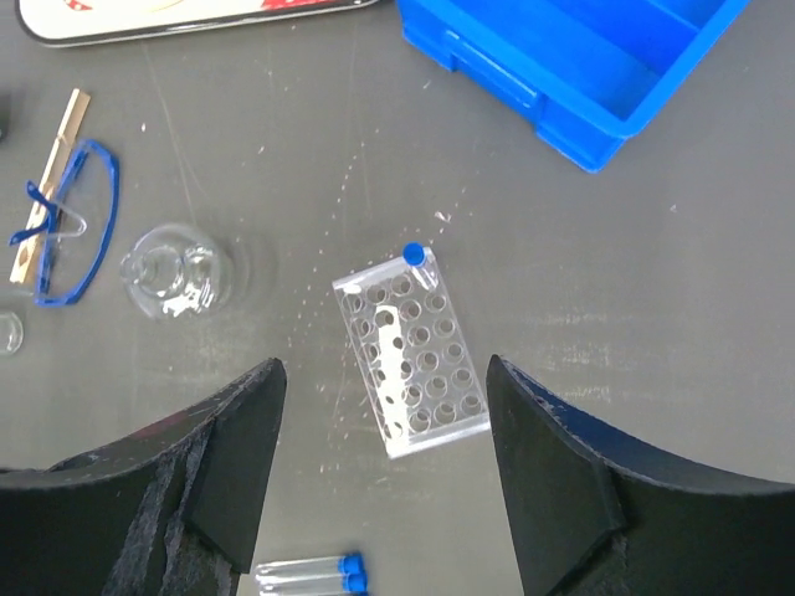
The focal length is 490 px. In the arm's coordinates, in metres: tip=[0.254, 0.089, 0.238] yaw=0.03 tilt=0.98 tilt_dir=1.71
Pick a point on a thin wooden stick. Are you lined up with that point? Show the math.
Thin wooden stick: pixel (78, 102)
Spot straight below the gripper: (440, 358)
Gap right in the picture ≈ -0.318 m
Gap up in the picture ≈ 0.226 m
Picture right, in the arm's axes = (cos(yaw), sin(yaw)) = (cos(0.03), sin(0.03)) = (1.000, 0.030)
Picture up, in the arm's axes = (-sin(yaw), cos(yaw)) = (-0.030, 1.000)
Move = gap right × picture right + gap up × picture up = -0.318 × (1.000, 0.030) + 0.226 × (-0.030, 1.000) = (-0.325, 0.216) m
New position = tip + move = (0.254, 0.089) + (-0.325, 0.216) = (-0.071, 0.305) m
Distance to move = √((-0.325)² + 0.216²) = 0.390 m
Lined up (within 0.02 m)? 0.390 ≥ 0.02, so no
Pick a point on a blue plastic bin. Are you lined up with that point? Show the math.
Blue plastic bin: pixel (589, 67)
Spot straight below the gripper: (440, 358)
Gap right in the picture ≈ 0.114 m
Gap up in the picture ≈ 0.215 m
Picture right, in the arm's axes = (cos(yaw), sin(yaw)) = (cos(0.03), sin(0.03)) = (1.000, 0.030)
Picture up, in the arm's axes = (-sin(yaw), cos(yaw)) = (-0.030, 1.000)
Move = gap right × picture right + gap up × picture up = 0.114 × (1.000, 0.030) + 0.215 × (-0.030, 1.000) = (0.108, 0.218) m
New position = tip + move = (0.254, 0.089) + (0.108, 0.218) = (0.362, 0.307) m
Distance to move = √(0.108² + 0.218²) = 0.243 m
Lined up (within 0.02 m)? 0.243 ≥ 0.02, so no
